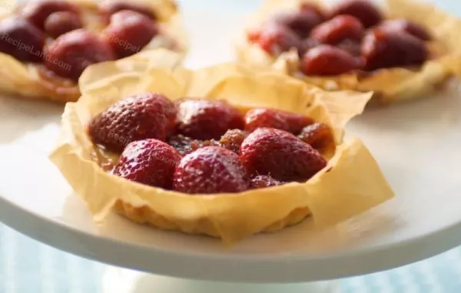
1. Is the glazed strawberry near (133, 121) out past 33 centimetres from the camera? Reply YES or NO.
YES.
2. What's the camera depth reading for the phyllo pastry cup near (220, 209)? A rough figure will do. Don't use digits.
Forty-two centimetres.
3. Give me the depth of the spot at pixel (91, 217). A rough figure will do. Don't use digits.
Forty-three centimetres.
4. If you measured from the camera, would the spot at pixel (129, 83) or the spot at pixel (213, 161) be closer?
The spot at pixel (213, 161).
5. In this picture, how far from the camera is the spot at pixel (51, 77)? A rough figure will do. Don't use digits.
Fifty-four centimetres.
